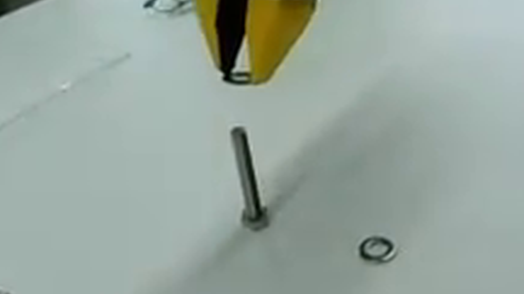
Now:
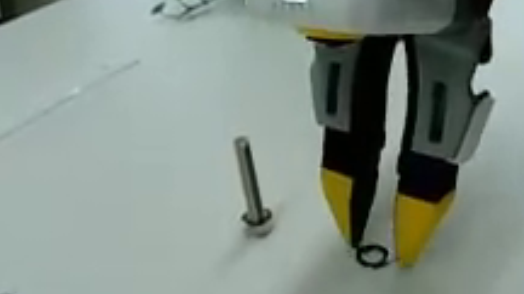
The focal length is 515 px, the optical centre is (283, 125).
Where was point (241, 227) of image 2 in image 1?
[239, 222]
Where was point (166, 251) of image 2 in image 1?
[162, 247]
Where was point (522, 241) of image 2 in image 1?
out of view
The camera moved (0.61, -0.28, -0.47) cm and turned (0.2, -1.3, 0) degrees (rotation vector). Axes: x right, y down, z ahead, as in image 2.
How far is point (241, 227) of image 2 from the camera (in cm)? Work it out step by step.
Same point in image 1: (239, 222)
Lens distortion: small
With the camera's turn undone = (239, 222) rotated by (-0.2, 1.3, 0) degrees = (251, 224)
Shift in x = 251 − 241 = 10 px
Pixels from centre = 251 − 283 = -32 px
Depth = (focal length × move right − pixels from centre × move ahead) ÷ shift = (515 × 0.61 − (-32) × (-0.47)) ÷ 10 = (314.15 − 15.04) ÷ 10 = 299.11 ÷ 10 = 29.9 cm
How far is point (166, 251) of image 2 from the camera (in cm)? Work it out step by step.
Same point in image 1: (162, 247)
Lens distortion: too large to triangulate
Depth by eye ≈ 29.4 cm
